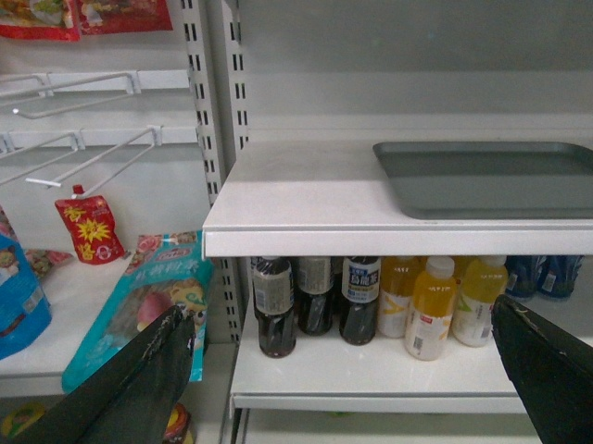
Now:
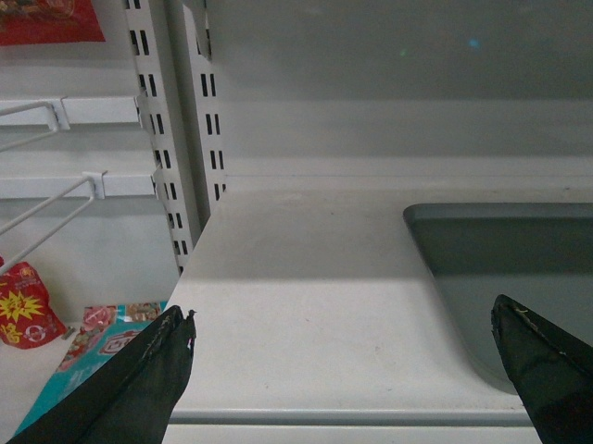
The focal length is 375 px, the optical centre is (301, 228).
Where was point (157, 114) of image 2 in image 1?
[200, 83]
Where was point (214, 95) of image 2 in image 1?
[242, 69]
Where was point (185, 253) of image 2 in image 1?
[216, 192]
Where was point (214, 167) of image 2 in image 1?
[240, 124]
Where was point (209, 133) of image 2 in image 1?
[237, 98]
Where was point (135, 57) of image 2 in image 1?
[187, 42]
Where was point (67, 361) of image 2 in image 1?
[130, 269]
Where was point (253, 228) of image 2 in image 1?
[270, 159]
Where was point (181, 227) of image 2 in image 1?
[213, 171]
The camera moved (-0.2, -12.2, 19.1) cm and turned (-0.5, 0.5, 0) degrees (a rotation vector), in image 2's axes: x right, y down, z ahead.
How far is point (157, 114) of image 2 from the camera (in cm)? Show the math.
Same point in image 1: (200, 83)
Lens distortion: small
Without the rotation = (200, 83) rotated by (0.5, -0.5, 0) degrees = (196, 79)
Parallax in x = 196 - 157 = 39 px
Pixels from centre = 196 - 301 = -105 px
Depth = (focal length * move right - pixels from centre * move ahead) / parallax = (375 * (-0.2) - (-105) * 19.1) / 39 = (-75 - (-2005.5)) / 39 = 1930.5 / 39 = 49.5 cm
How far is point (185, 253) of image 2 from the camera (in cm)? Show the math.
Same point in image 1: (216, 192)
Lens distortion: small
Without the rotation = (216, 192) rotated by (0.5, -0.5, 0) degrees = (212, 189)
Parallax in y = 189 - 253 = -64 px
Pixels from centre = 189 - 228 = -39 px
Depth = (focal length * move down - pixels from centre * move ahead) / parallax = (375 * (-12.2) - (-39) * 19.1) / (-64) = (-4575 - (-744.9)) / (-64) = -3830.1 / (-64) = 59.8 cm
